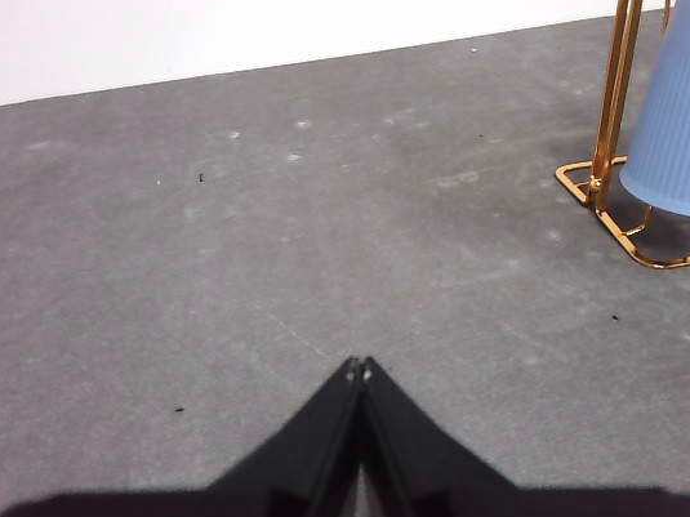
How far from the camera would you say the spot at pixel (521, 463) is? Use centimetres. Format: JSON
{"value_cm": 24}
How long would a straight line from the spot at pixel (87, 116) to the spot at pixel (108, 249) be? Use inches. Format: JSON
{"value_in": 11}
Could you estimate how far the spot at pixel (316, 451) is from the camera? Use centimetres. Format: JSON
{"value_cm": 9}
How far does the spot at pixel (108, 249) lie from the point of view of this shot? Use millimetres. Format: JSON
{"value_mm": 402}
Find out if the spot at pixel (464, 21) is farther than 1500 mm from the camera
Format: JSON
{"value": false}
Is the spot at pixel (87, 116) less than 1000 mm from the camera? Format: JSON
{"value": true}
